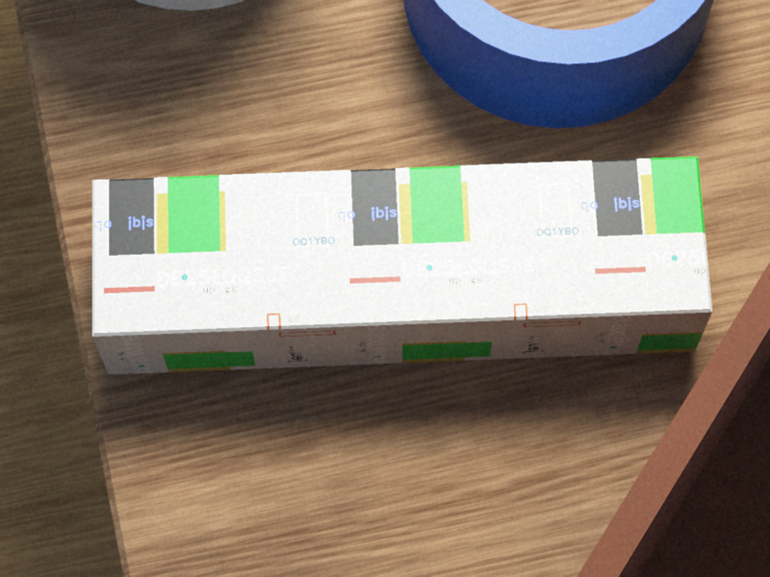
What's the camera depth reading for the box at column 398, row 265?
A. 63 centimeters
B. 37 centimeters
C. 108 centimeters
A
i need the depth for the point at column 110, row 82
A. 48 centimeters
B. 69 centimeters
B
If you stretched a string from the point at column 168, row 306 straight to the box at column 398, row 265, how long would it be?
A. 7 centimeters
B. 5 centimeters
A
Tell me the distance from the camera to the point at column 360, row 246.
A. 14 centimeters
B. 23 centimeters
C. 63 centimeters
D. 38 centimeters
C
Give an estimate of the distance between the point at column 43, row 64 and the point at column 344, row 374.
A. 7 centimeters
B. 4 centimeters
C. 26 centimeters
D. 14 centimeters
D
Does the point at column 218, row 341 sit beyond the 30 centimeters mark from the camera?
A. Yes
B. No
A
